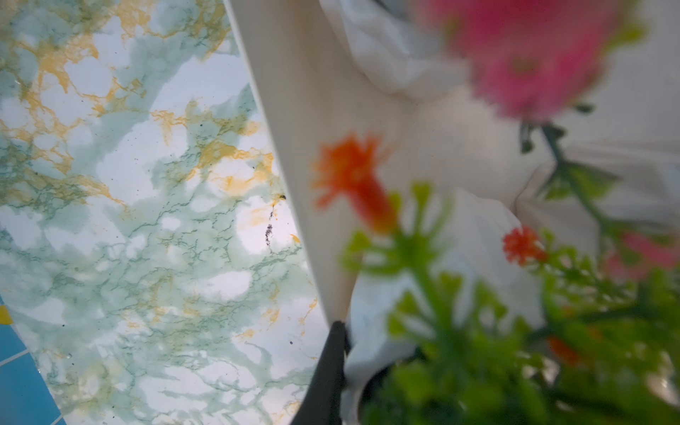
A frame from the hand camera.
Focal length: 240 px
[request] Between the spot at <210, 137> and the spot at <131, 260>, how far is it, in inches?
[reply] 5.2 in
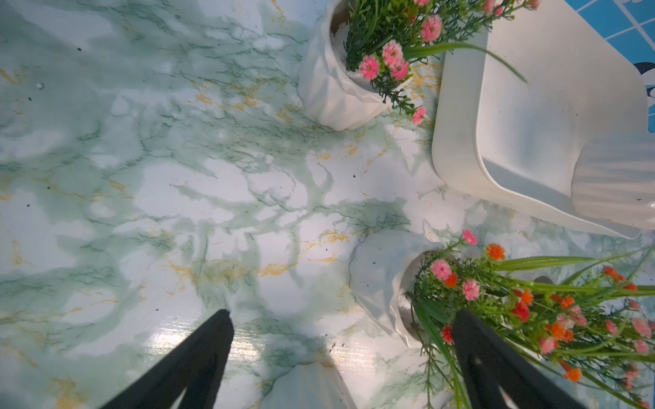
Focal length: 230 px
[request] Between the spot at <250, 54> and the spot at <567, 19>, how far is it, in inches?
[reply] 16.6 in
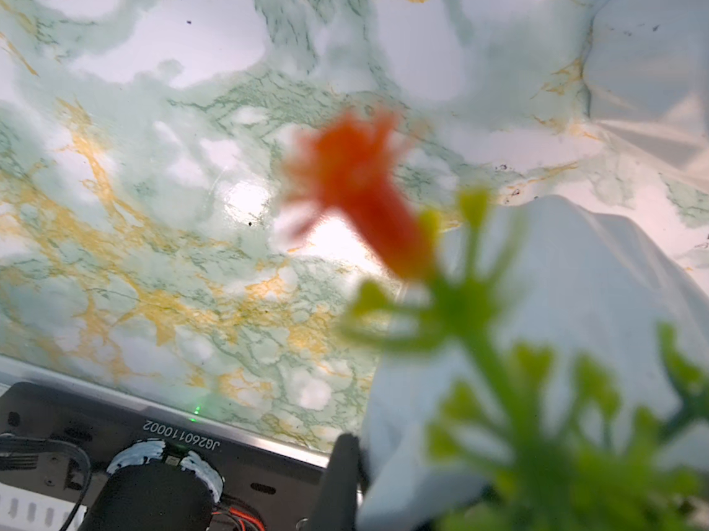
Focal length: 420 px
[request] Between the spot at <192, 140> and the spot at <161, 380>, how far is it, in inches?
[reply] 5.4 in
